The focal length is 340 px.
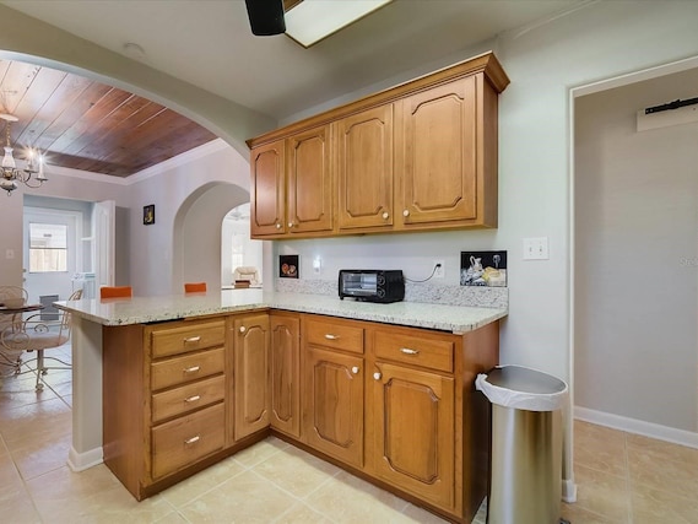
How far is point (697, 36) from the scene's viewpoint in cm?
155

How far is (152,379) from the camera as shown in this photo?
1630 mm

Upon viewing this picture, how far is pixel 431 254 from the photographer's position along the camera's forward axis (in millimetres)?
2242

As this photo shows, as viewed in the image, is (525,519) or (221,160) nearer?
(525,519)

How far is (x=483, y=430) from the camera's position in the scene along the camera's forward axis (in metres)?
1.70

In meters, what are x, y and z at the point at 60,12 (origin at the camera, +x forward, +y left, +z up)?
(1.71, 1.50, 1.29)

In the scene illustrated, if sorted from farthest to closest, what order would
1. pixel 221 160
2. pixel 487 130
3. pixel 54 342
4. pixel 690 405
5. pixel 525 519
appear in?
pixel 221 160, pixel 54 342, pixel 690 405, pixel 487 130, pixel 525 519

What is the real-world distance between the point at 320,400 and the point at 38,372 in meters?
2.93

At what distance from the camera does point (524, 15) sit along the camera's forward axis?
1.84 m

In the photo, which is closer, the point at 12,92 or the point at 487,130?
the point at 487,130

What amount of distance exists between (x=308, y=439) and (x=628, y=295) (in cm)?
239

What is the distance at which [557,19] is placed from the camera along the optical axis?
183cm

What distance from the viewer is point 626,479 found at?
192 centimetres

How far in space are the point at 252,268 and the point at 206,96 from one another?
6629 mm

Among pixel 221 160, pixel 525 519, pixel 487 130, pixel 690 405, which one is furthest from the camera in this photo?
pixel 221 160

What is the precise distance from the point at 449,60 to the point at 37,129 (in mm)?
4006

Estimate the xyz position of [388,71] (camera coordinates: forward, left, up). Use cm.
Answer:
(235, -26, 130)

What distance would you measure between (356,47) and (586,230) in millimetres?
2084

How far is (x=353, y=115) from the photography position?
2191 mm

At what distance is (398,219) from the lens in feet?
6.64

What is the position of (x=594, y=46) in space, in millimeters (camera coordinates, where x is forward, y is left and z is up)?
(1751, -1210, 1069)

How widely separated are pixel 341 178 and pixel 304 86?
854mm

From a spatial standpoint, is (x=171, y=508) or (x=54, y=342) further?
(x=54, y=342)
